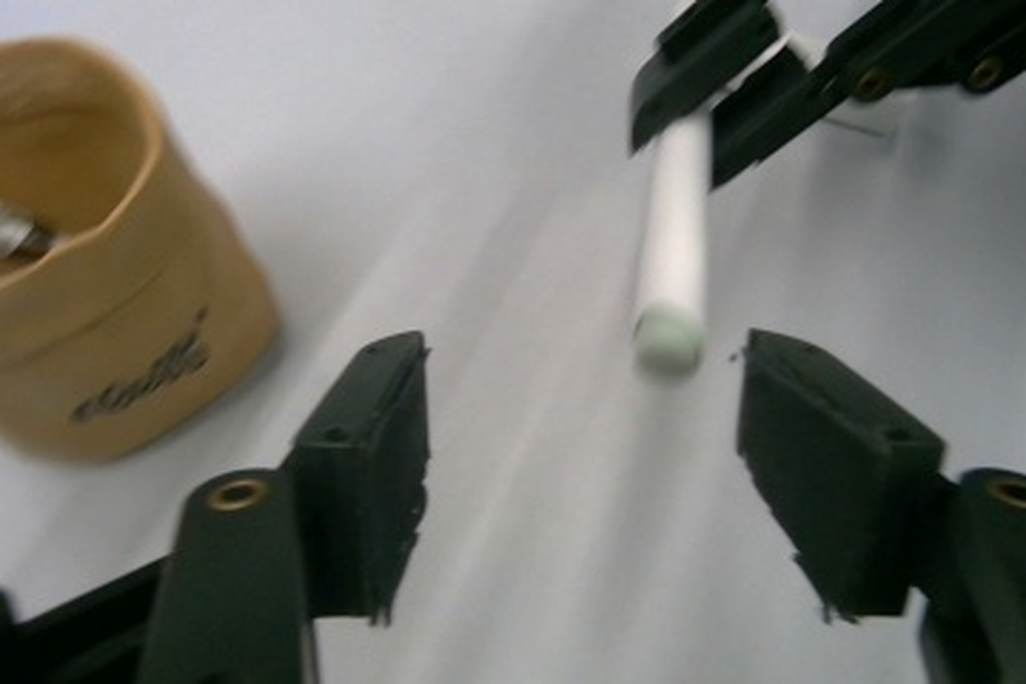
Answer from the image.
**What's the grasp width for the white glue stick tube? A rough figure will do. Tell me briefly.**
It's about 12mm across.

